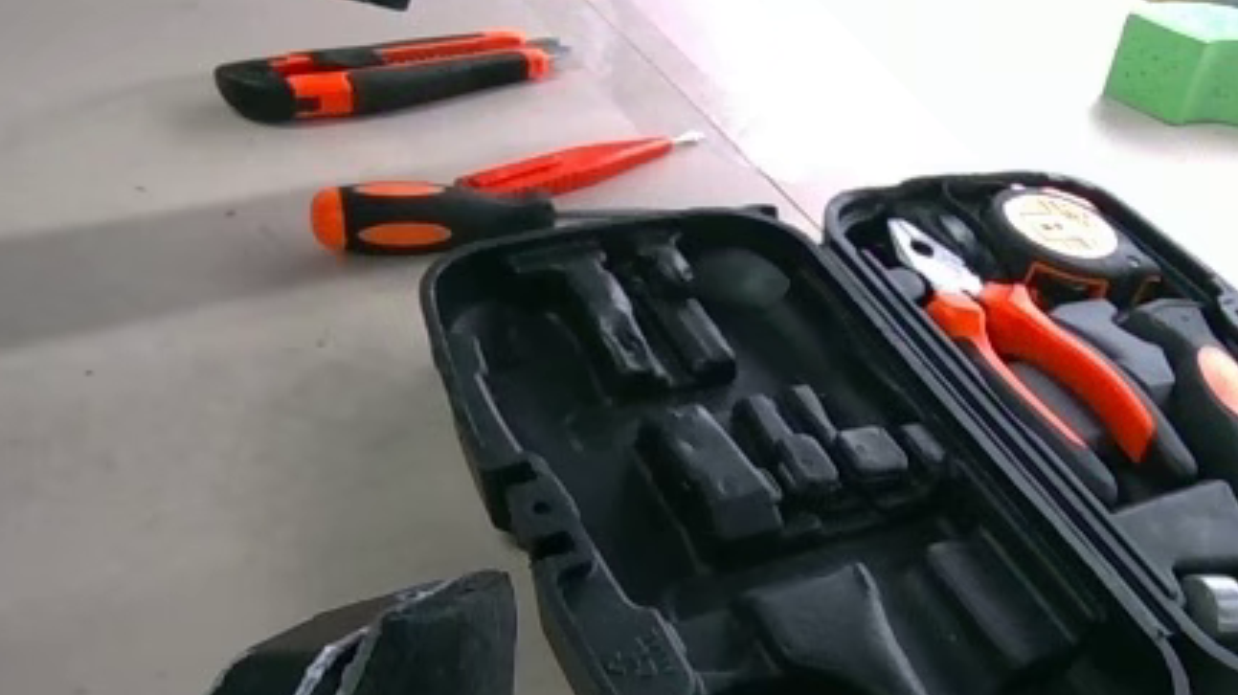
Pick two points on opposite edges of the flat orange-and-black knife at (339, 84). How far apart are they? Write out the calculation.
Actual span ≈ 14.6 cm
Opposite edges: (223, 97), (554, 61)
Span in pixels = √((554 - 223)² + (97 - 61)²) = 333 px
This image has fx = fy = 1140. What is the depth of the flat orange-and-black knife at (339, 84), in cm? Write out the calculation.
Distance = focal length · actual span / span in pixels = 1140 · 14.6 / 333 = 50.0 cm
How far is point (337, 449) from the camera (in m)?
0.35
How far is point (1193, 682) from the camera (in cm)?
31.3
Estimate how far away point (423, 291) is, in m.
0.35
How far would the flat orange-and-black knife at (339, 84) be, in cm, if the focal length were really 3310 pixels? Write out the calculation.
Distance = focal length · actual span / span in pixels = 3310 · 14.6 / 333 = 145.1 cm
